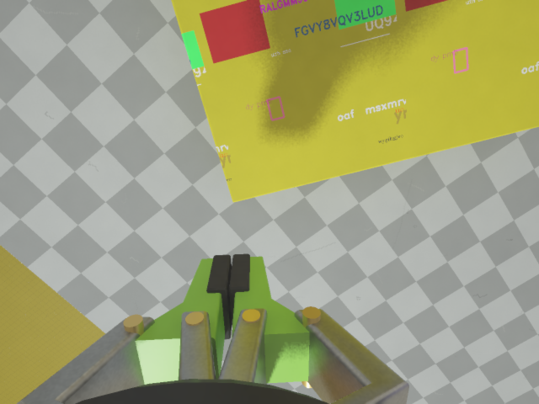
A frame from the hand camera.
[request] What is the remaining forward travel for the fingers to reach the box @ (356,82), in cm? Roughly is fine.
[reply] 5
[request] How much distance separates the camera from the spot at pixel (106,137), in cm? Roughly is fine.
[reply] 18
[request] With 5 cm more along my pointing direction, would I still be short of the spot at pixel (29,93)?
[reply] Yes.
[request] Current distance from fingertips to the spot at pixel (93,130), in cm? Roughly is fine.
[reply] 12
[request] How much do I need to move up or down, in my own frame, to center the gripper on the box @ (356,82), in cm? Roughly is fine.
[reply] 6 up
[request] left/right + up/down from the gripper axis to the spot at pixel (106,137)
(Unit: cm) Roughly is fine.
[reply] 7 to the left, then 3 up
